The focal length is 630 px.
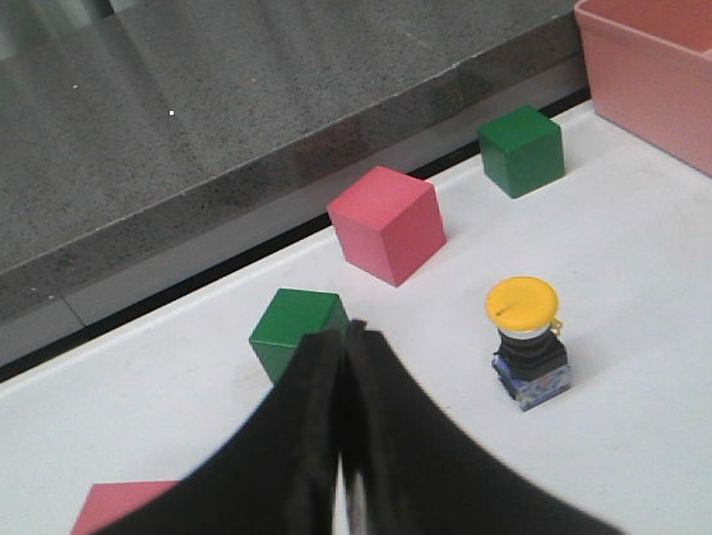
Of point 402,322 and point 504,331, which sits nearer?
point 504,331

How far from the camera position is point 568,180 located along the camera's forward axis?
1.698 ft

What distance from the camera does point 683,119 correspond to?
1.524ft

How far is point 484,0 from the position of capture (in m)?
0.590

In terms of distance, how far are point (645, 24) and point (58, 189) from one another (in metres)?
0.513

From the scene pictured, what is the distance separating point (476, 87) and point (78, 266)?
35.4 cm

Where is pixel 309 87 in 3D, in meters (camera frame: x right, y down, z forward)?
(-0.042, -0.163, 0.560)

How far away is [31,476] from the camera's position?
0.450m

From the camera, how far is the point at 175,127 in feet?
1.892

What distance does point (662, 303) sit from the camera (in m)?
0.411

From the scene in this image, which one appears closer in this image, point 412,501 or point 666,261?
point 412,501

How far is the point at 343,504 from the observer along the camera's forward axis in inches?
14.63

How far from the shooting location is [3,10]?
0.935 m

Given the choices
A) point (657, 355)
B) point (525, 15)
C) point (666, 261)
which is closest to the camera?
point (657, 355)

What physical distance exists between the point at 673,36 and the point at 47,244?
530mm

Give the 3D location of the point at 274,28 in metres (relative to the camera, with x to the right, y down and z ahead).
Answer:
(-0.092, -0.271, 0.700)

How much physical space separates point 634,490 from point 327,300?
205 millimetres

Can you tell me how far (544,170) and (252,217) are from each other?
244 millimetres

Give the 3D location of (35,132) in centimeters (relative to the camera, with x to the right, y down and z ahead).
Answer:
(-34.5, -14.6, 66.7)

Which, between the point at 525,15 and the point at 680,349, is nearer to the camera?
the point at 680,349

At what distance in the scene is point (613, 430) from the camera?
36.3cm

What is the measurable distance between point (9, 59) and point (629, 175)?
864 mm

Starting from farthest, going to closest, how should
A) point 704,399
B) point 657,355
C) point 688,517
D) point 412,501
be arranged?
point 657,355
point 704,399
point 688,517
point 412,501
